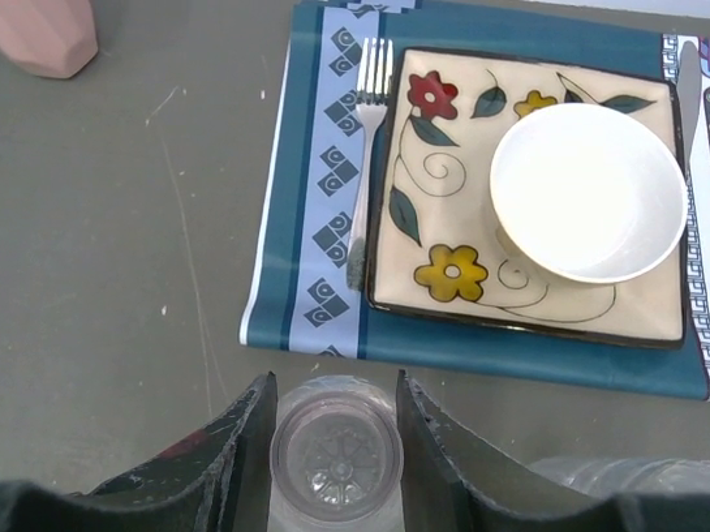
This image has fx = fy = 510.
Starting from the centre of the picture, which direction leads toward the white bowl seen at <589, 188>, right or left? right
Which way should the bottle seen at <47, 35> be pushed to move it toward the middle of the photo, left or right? right
